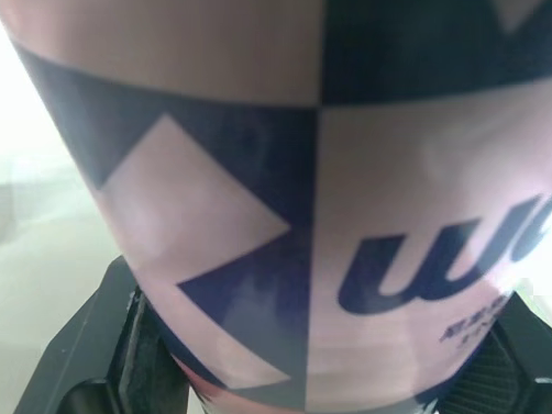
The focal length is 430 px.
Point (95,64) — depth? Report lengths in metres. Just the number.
0.037
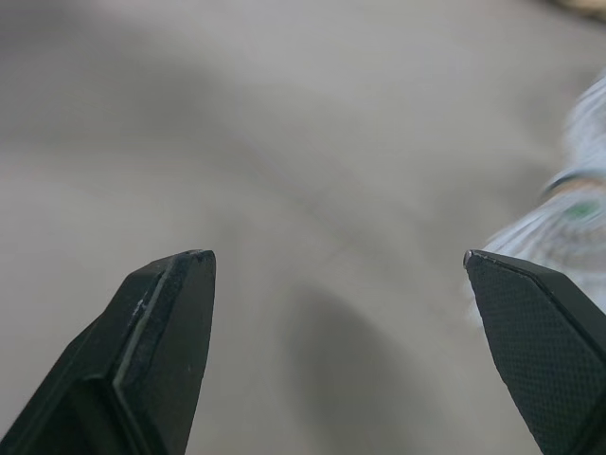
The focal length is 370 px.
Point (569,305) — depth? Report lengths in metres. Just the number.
0.065
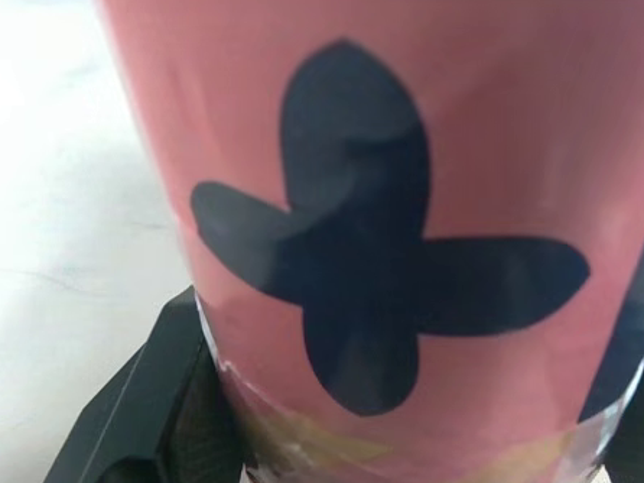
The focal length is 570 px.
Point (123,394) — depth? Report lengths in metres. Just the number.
0.063
